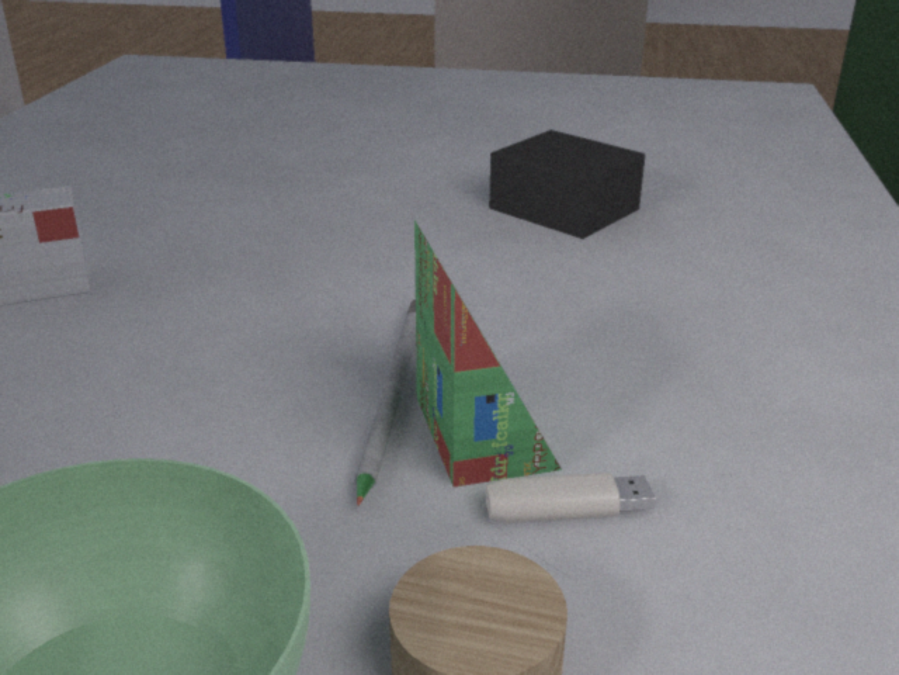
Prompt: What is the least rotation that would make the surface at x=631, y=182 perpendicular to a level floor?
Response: 0°

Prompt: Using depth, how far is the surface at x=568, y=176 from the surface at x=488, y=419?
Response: 8.5 inches

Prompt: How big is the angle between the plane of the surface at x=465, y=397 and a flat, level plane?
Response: 90°

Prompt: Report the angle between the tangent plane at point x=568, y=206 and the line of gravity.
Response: 0°

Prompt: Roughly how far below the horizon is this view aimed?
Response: 30°

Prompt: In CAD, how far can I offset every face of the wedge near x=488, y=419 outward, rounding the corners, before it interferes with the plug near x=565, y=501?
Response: 0.4 inches

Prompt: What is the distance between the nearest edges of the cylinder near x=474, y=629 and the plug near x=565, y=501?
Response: 1.2 inches

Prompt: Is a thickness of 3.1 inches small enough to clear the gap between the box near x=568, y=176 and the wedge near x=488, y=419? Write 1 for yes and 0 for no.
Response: 1

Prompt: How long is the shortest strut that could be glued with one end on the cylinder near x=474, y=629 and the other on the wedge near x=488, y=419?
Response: 2.0 inches

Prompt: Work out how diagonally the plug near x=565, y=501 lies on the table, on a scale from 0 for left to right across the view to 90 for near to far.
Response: 6°

